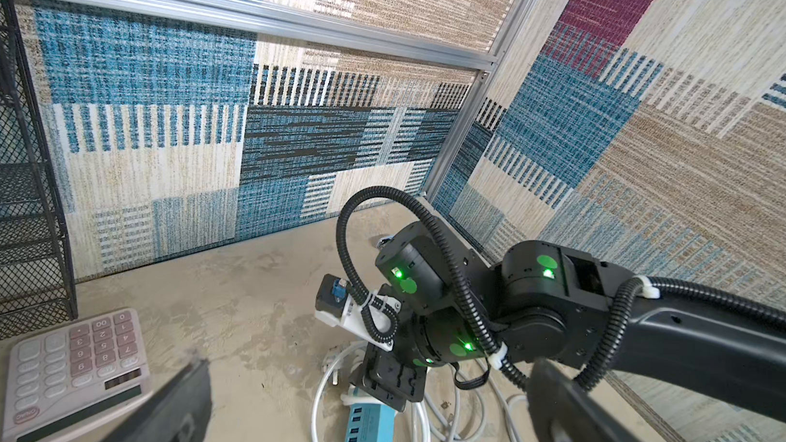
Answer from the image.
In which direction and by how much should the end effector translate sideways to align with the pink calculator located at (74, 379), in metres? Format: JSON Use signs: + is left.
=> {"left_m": 0.329}
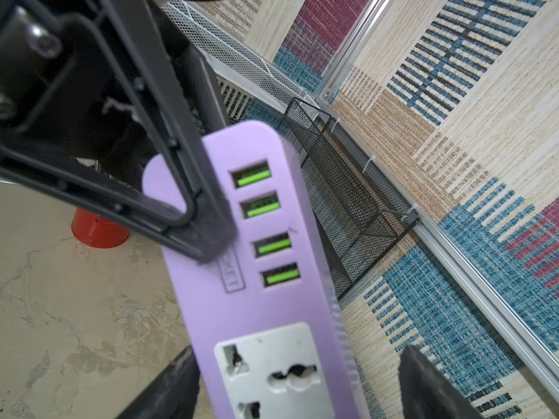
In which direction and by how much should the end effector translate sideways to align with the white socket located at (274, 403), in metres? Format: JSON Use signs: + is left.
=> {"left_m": 0.009}
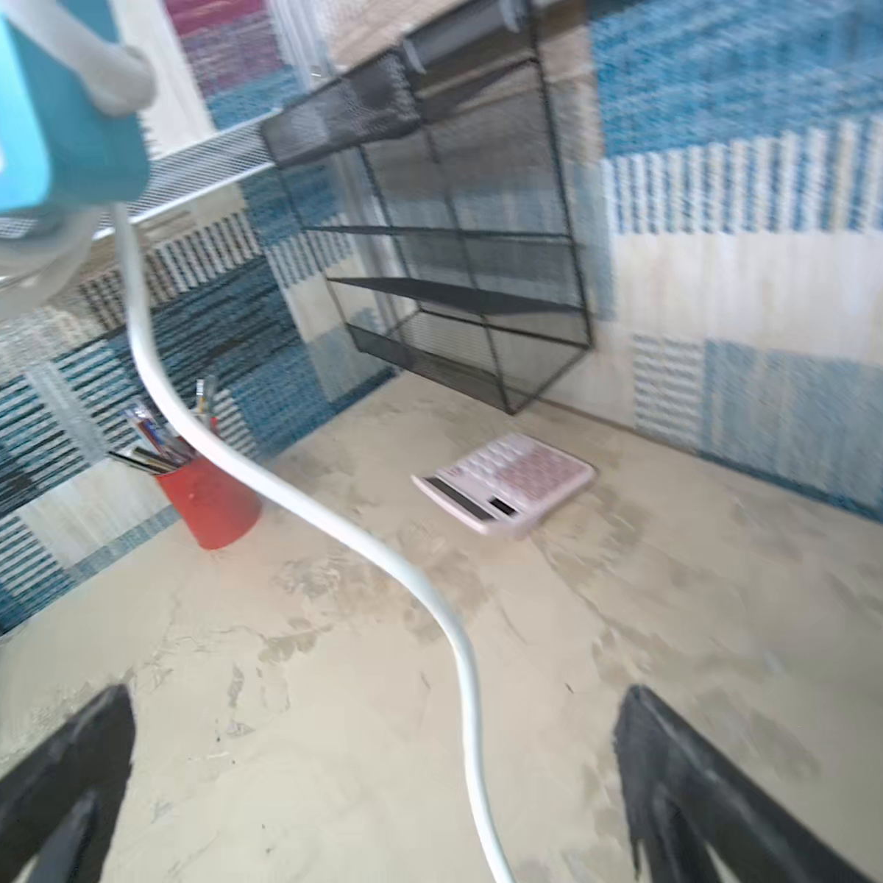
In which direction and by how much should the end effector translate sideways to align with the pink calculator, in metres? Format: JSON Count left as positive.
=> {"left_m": -0.126}
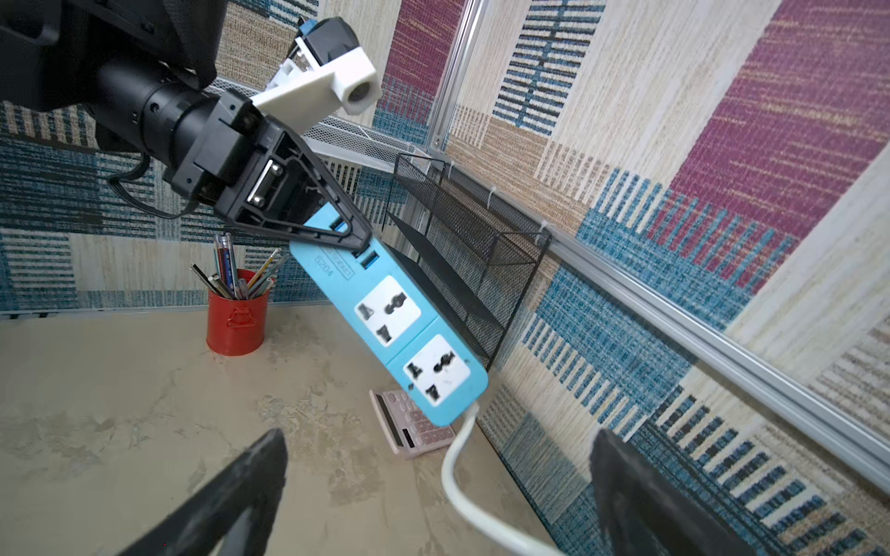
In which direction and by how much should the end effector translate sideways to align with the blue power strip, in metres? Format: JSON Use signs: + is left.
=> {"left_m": 0.022}
